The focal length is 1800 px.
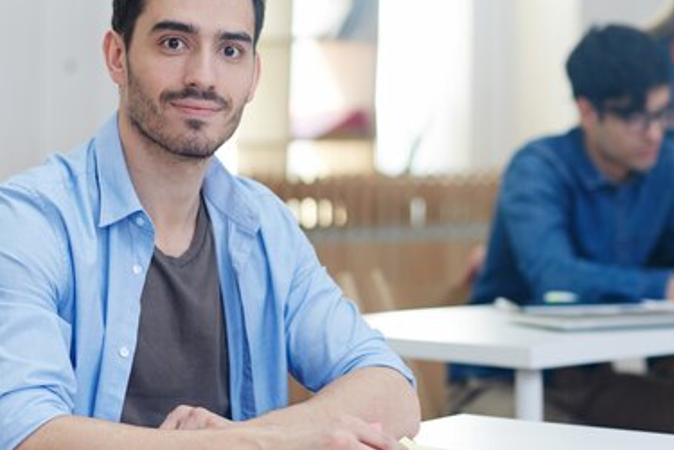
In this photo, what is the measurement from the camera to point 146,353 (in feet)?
7.94

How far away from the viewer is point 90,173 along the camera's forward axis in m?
2.44

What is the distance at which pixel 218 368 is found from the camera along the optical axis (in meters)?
2.51

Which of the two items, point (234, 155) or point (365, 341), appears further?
point (234, 155)

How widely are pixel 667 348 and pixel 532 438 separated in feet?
3.56

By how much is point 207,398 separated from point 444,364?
1626 millimetres

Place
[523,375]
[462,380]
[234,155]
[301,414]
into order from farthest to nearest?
1. [234,155]
2. [462,380]
3. [523,375]
4. [301,414]

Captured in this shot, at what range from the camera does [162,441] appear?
197 centimetres

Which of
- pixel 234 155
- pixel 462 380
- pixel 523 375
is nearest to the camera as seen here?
pixel 523 375

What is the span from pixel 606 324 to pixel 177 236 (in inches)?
45.9

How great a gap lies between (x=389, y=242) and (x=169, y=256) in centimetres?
395

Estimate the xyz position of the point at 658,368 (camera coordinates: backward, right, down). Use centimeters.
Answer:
(-446, 80, 35)

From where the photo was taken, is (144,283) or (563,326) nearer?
(144,283)

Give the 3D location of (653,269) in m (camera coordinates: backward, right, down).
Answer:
(-4.03, 0.71, 0.10)

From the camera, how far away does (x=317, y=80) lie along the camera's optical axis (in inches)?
285

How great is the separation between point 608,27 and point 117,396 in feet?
6.65

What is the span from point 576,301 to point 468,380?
1.00 ft

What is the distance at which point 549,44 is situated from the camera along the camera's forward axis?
23.8 ft

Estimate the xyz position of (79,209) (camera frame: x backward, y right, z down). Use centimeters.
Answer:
(-239, -34, -2)

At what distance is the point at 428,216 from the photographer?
6577 millimetres

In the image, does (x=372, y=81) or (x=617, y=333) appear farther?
(x=372, y=81)

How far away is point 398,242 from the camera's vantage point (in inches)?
254

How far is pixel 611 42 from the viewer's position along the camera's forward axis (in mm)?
3976
